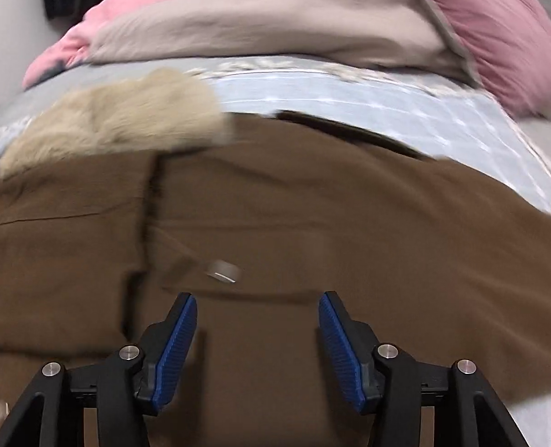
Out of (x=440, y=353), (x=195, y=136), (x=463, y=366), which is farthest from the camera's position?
(x=195, y=136)

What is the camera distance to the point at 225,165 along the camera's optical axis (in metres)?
0.19

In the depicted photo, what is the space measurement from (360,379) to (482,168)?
0.32 m

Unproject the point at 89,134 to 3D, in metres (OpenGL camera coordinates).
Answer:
(-0.177, 0.087, -0.218)

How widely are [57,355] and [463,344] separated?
0.728 feet

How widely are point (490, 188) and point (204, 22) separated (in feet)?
1.86

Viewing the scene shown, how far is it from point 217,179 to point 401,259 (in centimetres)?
13.0

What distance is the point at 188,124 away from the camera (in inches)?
8.46

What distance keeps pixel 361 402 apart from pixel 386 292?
86 millimetres

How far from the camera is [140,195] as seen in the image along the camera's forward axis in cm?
17.9

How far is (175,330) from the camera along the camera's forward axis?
0.278ft

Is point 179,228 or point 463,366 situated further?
point 179,228

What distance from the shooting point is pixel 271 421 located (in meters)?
0.10

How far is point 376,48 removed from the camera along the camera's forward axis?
437 millimetres

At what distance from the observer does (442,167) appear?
0.20m

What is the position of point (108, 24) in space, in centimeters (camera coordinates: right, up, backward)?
(-44.9, 55.3, -52.7)

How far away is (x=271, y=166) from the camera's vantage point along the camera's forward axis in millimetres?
192

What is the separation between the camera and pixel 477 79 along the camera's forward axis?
0.39 metres

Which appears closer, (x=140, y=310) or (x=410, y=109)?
(x=140, y=310)

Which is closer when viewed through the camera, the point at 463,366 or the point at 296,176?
the point at 463,366

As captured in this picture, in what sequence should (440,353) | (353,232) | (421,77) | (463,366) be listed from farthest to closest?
(421,77) > (353,232) > (440,353) > (463,366)

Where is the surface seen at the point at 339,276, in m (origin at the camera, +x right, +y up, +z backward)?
(0.034, -0.028, -0.146)

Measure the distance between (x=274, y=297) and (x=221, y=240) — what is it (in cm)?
4.8
